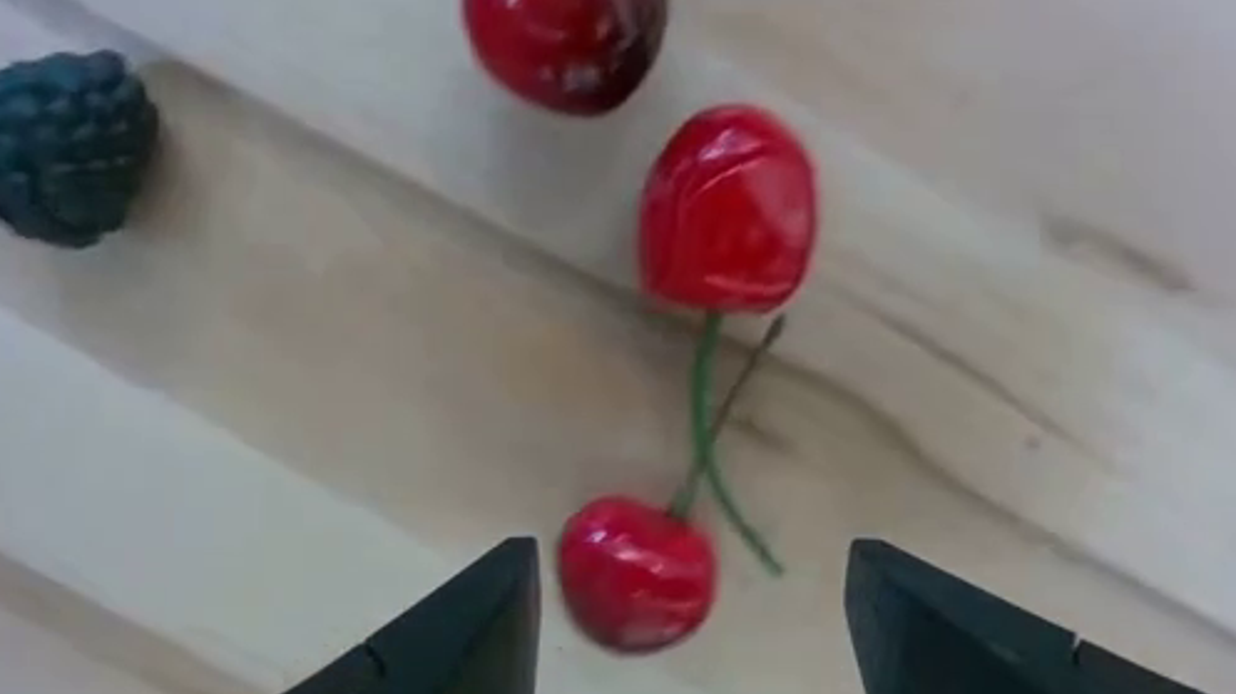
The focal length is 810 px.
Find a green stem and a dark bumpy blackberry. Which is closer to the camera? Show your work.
Green stem: pixel (702, 419), depth ≈ 12.5 cm
Dark bumpy blackberry: pixel (48, 143), depth ≈ 10.1 cm
Depths: 10.1 < 12.5
Answer: dark bumpy blackberry
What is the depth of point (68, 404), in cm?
13.4
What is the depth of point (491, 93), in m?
0.114
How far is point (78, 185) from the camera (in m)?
0.105
